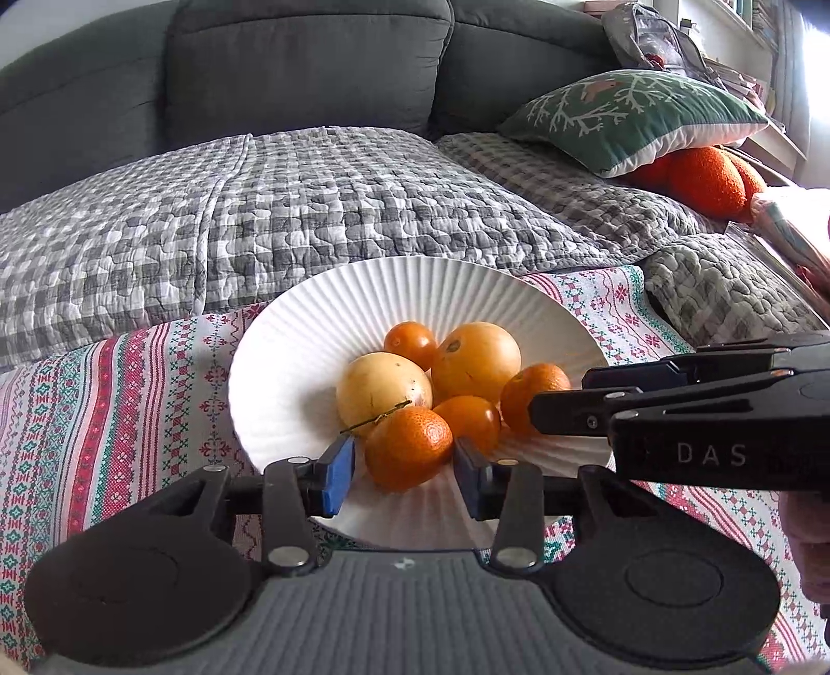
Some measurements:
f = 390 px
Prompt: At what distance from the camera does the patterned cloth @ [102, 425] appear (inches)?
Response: 7.6in

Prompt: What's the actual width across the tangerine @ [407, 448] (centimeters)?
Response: 3.7cm

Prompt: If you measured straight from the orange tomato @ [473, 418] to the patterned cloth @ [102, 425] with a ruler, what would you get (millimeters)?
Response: 231mm

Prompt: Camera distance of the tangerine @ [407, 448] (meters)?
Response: 0.145m

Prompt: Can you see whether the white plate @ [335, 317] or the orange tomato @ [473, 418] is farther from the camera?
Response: the white plate

